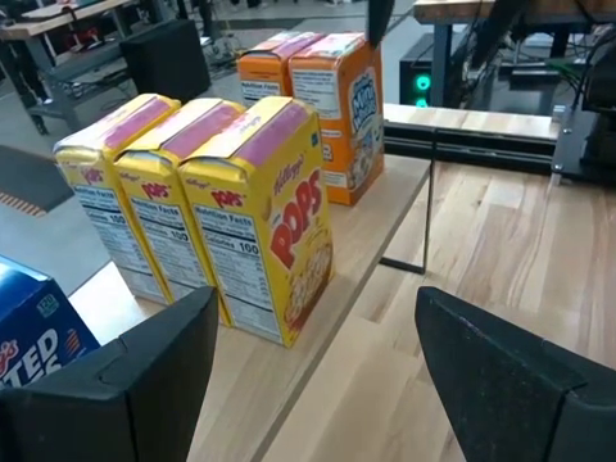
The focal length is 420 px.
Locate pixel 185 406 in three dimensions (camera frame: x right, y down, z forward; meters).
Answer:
(-0.024, 0.035, 0.081)

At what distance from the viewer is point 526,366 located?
0.067 metres

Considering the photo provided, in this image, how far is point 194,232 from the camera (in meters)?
0.215

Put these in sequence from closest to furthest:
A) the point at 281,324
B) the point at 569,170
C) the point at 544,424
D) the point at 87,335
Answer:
the point at 544,424 → the point at 87,335 → the point at 281,324 → the point at 569,170

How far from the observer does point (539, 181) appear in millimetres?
593

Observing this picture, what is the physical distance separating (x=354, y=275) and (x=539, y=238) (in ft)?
1.066

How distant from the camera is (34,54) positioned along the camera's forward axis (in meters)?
2.836

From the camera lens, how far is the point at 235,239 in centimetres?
20.5

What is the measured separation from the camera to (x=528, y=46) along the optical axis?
2799mm

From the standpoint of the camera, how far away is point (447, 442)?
33.9 cm

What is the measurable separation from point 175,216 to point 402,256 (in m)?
0.355

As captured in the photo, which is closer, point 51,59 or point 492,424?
point 492,424

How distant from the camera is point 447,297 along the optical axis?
0.099m

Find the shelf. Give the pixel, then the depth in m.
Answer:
[375, 244], 0.314 m

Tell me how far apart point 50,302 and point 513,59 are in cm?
300.2

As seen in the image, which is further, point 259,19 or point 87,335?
point 259,19

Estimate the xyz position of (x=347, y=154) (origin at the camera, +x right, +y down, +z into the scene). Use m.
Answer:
(0.029, -0.058, 0.321)

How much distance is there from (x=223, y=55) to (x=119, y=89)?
110.0 cm
